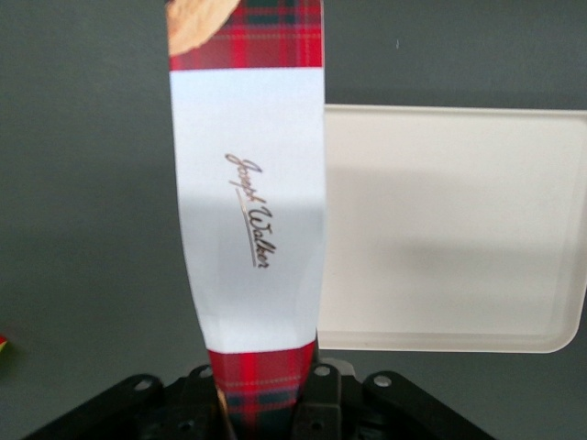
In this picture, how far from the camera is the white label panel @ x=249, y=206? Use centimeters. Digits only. 9.6
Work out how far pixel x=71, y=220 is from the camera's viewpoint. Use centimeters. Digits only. 39.1
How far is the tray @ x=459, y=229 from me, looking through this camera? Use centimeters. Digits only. 39.2
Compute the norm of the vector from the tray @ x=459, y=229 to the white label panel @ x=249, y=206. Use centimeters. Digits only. 35.3
